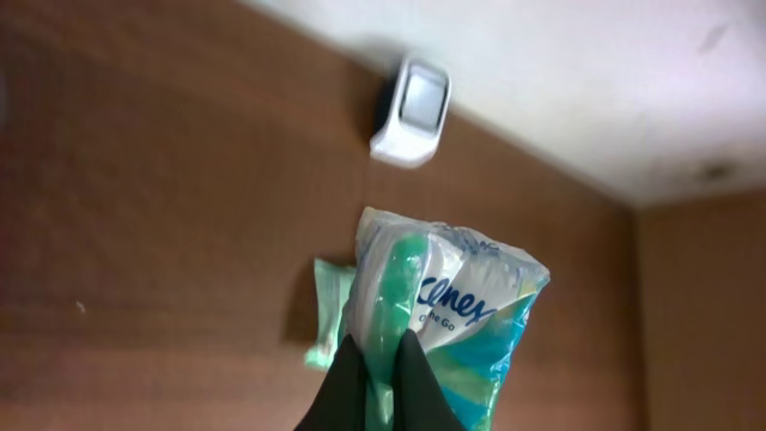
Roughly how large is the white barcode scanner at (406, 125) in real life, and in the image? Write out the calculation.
True size ≈ 15.0 cm
Edge pixels: (397, 164), (423, 61)
Apparent size = √((423 - 397)² + (164 - 61)²) = 106 px
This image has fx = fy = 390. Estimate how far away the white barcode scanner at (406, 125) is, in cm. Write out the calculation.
Distance = focal length · true size / apparent size = 390 · 15.0 / 106 = 55.2 cm
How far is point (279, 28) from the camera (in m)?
0.512
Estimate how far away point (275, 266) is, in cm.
46.2
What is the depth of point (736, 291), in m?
0.836
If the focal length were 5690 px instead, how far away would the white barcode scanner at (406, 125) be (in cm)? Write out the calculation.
Distance = focal length · true size / apparent size = 5690 · 15.0 / 106 = 805.2 cm
